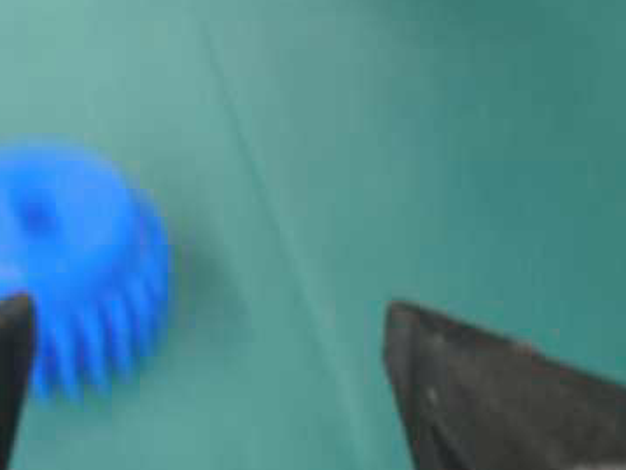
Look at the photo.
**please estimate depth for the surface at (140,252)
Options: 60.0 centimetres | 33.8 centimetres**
33.8 centimetres

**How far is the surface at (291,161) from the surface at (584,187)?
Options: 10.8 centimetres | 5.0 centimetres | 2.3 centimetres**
10.8 centimetres

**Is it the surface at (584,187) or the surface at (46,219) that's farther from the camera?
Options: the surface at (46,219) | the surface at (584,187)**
the surface at (584,187)

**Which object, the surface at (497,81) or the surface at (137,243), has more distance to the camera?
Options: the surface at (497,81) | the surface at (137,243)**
the surface at (497,81)

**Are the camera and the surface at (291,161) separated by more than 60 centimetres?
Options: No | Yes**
No

